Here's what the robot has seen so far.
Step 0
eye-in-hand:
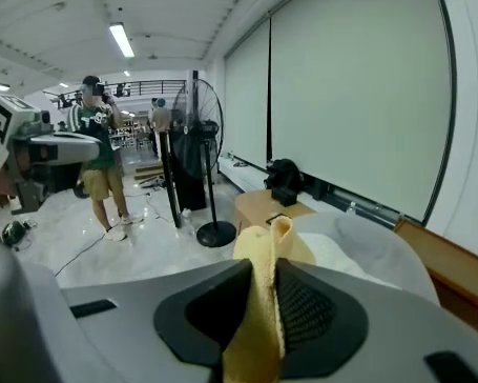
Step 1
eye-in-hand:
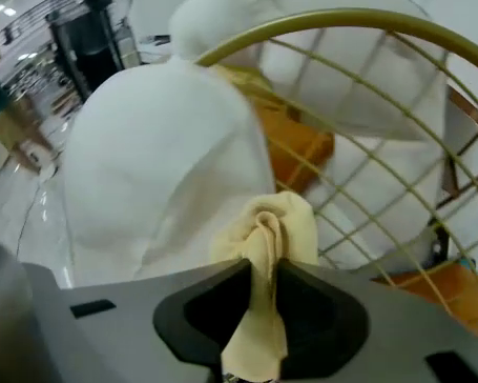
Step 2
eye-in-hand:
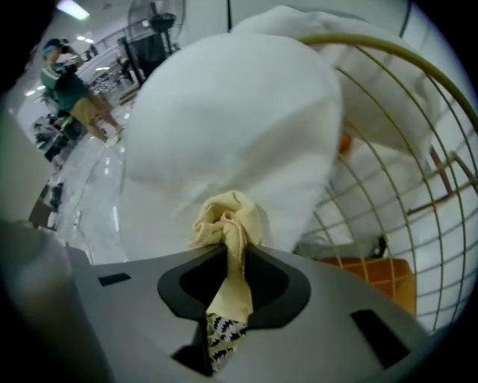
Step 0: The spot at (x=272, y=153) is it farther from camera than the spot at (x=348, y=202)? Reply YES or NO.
YES

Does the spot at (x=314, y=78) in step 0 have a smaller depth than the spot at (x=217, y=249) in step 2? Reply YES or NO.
NO

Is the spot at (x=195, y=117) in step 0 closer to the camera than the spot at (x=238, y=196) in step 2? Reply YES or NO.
NO

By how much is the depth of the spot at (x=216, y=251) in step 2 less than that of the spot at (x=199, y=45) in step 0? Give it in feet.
8.7 feet

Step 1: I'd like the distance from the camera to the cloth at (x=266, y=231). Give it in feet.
0.3 feet

